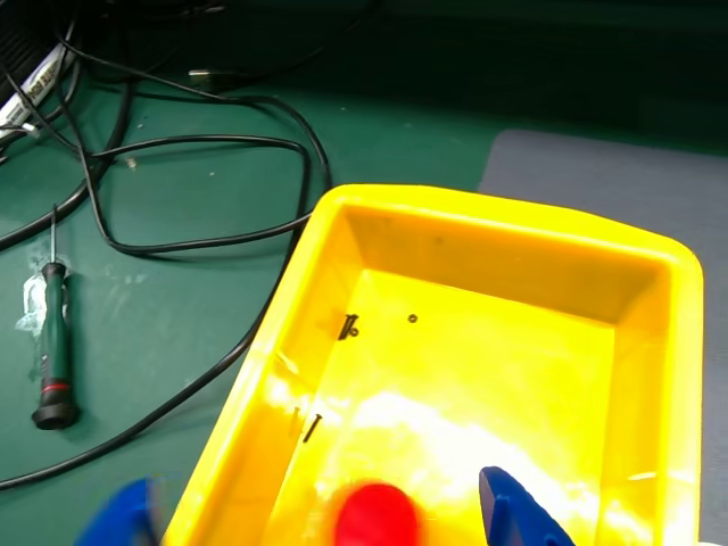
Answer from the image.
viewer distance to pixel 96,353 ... 24.6 centimeters
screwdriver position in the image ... 52,354
